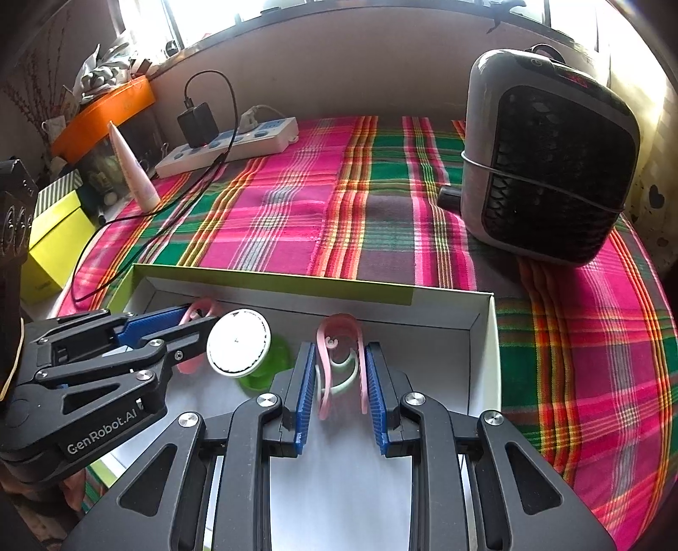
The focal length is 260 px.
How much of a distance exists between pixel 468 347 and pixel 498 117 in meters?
0.12

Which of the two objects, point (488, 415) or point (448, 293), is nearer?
point (488, 415)

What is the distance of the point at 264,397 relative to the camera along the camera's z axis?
80 millimetres

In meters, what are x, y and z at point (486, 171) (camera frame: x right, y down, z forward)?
(0.083, -0.063, 0.118)

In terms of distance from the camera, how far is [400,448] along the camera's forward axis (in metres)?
0.07

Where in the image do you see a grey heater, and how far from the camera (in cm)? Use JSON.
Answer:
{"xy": [546, 170], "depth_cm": 9.5}

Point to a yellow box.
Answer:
(55, 246)

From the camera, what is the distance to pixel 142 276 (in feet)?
0.56

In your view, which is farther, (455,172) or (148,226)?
(148,226)

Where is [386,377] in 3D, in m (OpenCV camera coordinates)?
(0.018, 0.035, 0.091)

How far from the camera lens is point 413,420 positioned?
72 millimetres

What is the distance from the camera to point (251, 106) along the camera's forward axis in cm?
39.3

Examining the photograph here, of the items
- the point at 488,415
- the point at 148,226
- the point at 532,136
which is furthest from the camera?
the point at 148,226

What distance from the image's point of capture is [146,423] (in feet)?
0.21

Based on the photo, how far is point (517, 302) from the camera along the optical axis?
0.13 m

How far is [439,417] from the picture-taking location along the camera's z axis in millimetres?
68

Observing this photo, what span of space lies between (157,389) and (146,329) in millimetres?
67

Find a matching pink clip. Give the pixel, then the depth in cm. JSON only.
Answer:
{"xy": [339, 326], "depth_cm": 12.7}

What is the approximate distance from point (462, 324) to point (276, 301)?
0.10 m

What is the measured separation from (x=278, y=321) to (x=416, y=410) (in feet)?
0.33
